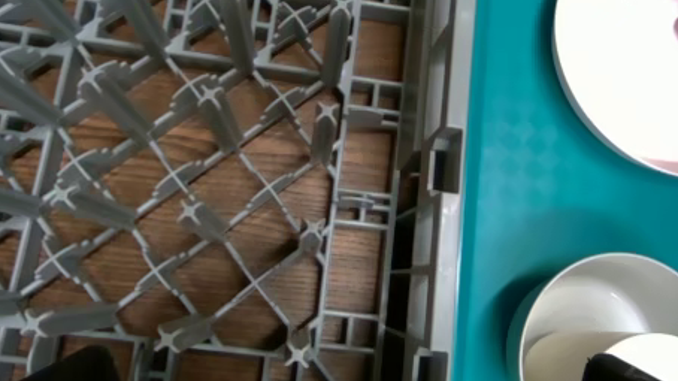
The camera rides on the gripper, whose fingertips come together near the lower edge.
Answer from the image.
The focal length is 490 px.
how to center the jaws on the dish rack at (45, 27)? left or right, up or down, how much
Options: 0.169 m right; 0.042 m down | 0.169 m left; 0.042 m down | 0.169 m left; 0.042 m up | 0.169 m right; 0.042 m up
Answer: 0.169 m left; 0.042 m up
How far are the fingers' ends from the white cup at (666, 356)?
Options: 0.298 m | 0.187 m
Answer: 0.187 m
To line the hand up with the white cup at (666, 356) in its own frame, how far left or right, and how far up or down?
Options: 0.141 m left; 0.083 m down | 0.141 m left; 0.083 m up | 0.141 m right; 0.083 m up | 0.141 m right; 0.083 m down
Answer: 0.141 m right; 0.083 m down
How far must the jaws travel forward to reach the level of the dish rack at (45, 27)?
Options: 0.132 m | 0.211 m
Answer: 0.211 m
